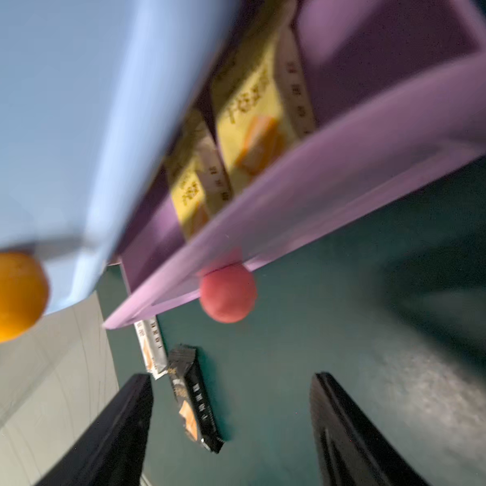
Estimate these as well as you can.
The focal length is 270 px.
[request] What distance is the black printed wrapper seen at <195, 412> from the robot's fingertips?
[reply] I'd put it at 6.4 inches.
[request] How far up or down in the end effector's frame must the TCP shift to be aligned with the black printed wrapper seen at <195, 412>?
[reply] It's 5.4 inches down.
